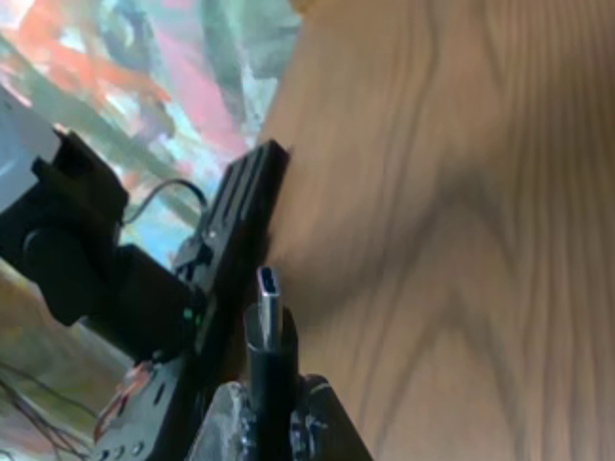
Operator: Judge whether the surface at (x=433, y=226) lies more than 80 cm away from the camera.
A) No B) Yes
Robot: A
Operator: Could you check which is nearer to the camera, the surface at (x=596, y=181) or the surface at (x=321, y=406)?
A) the surface at (x=596, y=181) B) the surface at (x=321, y=406)
Robot: B
Operator: What's nearer the camera in this picture, the surface at (x=524, y=126) or the surface at (x=553, y=336)?
A) the surface at (x=553, y=336) B) the surface at (x=524, y=126)
Robot: A
